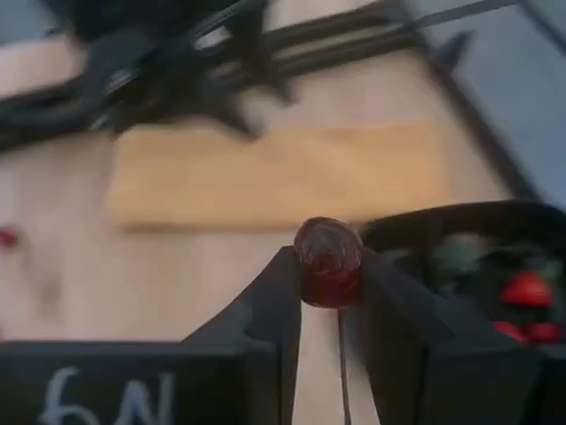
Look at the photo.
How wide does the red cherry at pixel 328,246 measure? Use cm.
Measured across, the red cherry at pixel 328,246 comes to 1.6 cm.
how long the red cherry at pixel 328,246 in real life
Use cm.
In real life, the red cherry at pixel 328,246 is about 2.4 cm long.
